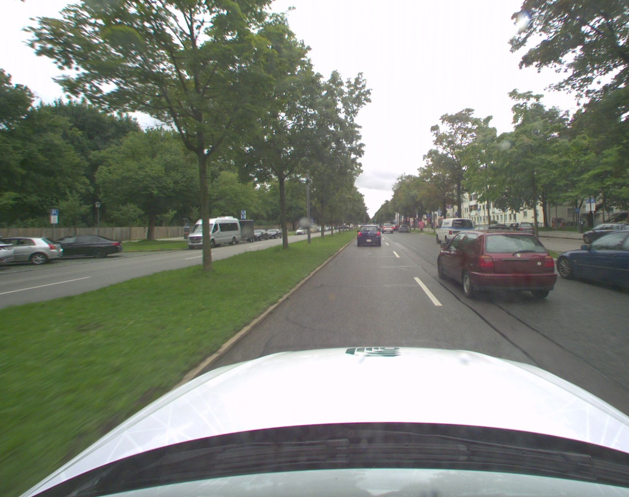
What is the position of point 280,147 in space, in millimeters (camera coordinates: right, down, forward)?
(-1204, -3881, 12819)

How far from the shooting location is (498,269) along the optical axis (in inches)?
206

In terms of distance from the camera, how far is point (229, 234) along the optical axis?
33062mm

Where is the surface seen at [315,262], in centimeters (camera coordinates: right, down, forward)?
(13, 48, 1181)

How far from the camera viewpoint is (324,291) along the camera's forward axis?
25.1 feet

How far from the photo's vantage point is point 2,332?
16.2 ft

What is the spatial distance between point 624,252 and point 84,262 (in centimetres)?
2423

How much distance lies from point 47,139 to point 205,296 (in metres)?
20.2

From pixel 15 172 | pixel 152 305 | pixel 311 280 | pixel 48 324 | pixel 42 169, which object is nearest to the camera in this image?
pixel 48 324

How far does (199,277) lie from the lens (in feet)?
28.4

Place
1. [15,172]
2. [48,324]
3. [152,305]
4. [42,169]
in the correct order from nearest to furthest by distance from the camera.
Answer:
1. [48,324]
2. [152,305]
3. [15,172]
4. [42,169]

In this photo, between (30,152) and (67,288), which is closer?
(67,288)

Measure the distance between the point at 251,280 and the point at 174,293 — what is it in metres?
1.76

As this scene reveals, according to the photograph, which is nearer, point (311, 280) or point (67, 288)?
point (311, 280)

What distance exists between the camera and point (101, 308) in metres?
6.04

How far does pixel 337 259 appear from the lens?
14.6 meters

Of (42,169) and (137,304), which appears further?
(42,169)

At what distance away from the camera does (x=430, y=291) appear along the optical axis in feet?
23.3

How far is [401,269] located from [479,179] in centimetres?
1285

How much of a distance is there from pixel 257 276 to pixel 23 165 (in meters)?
19.5

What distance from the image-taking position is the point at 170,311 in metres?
5.74

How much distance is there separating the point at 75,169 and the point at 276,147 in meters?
17.9

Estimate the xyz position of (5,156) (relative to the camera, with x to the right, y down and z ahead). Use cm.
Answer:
(-1461, -452, 1830)
